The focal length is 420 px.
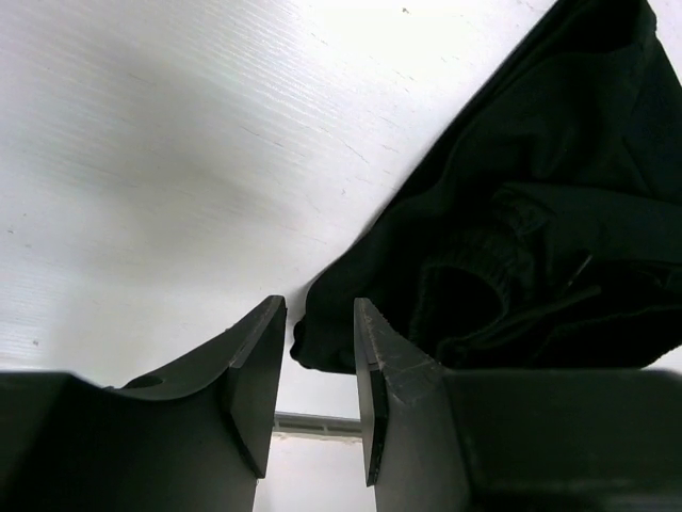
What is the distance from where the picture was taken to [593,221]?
24.4 centimetres

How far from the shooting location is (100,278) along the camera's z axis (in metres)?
0.223

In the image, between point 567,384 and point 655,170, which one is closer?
point 567,384

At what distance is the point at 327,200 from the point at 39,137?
12.9cm

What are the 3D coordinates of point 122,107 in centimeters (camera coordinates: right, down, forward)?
(-8.5, -6.1, 16.7)

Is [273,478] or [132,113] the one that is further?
[273,478]

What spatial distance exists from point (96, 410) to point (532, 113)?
0.720 ft

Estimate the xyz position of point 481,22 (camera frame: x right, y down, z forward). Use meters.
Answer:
(0.062, -0.099, 0.174)

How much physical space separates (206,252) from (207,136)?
0.221 ft

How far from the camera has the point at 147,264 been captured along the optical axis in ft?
0.732

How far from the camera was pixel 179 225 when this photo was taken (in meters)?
0.211

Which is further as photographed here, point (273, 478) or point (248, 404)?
point (273, 478)

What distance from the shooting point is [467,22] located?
0.567ft

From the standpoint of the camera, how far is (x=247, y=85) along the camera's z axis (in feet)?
0.565

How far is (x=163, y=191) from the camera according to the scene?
0.644 ft

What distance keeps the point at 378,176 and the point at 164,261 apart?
123mm

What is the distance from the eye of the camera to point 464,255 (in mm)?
223

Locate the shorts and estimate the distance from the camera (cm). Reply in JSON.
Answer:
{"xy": [533, 213], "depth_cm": 22.3}
